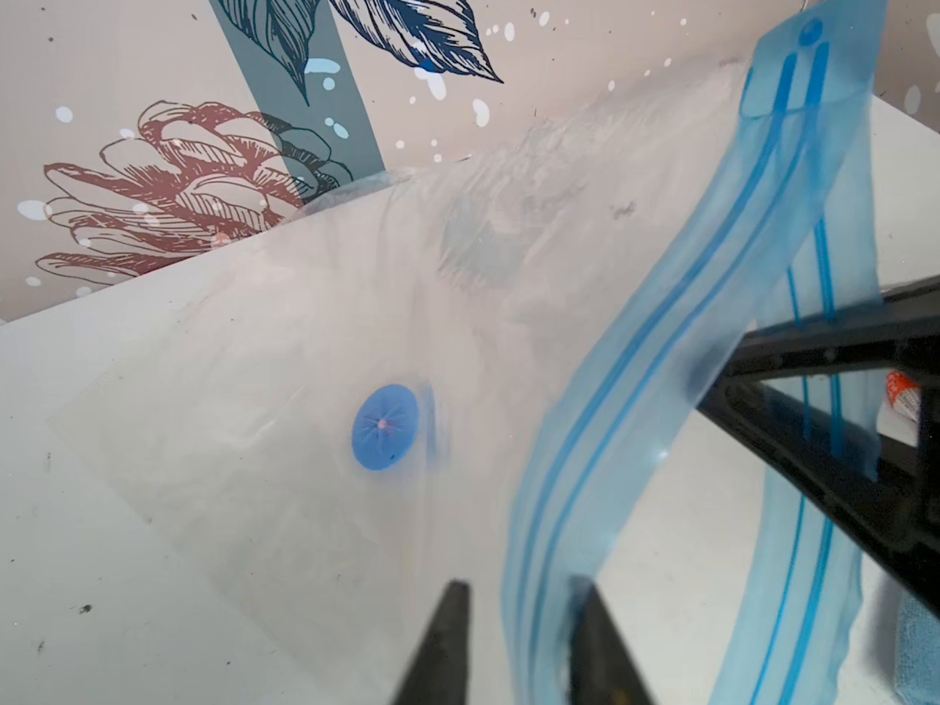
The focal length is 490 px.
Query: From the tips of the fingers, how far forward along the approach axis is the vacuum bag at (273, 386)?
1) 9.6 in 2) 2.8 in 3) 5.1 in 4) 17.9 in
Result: 1) 9.6 in
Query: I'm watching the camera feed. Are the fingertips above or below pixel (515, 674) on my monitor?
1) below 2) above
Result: 2) above
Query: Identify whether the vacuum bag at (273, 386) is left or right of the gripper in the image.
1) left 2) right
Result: 1) left
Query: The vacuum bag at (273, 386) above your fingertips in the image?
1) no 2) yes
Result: 2) yes
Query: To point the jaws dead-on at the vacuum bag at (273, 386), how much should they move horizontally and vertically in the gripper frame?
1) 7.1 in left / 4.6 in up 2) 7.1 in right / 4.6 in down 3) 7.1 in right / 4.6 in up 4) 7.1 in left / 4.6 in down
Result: 4) 7.1 in left / 4.6 in down
